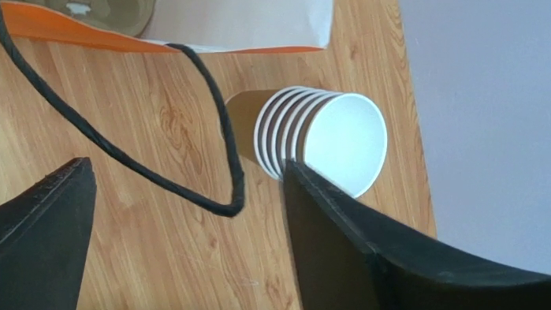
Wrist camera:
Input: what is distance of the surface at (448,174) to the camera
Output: 719 millimeters
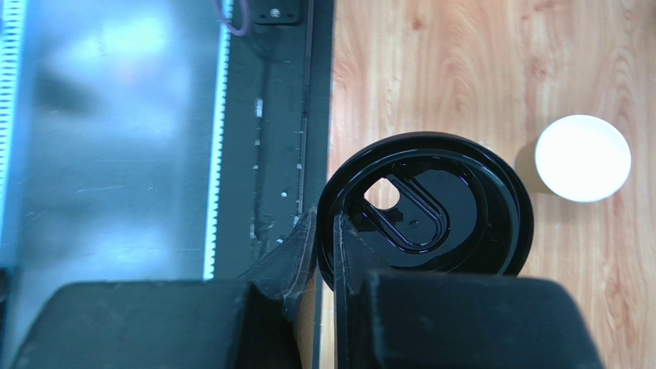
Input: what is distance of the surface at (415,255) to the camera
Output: 156 millimeters
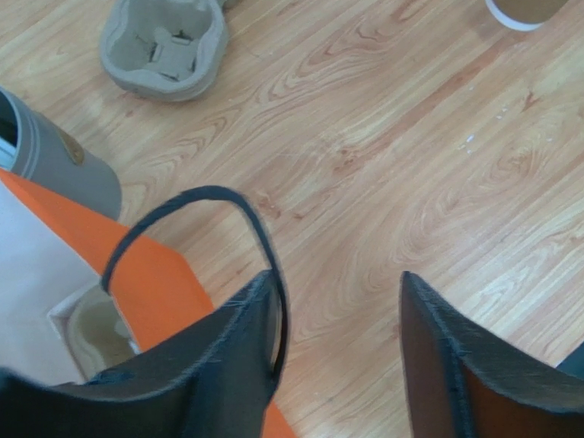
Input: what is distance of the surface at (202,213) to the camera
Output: 488 millimeters
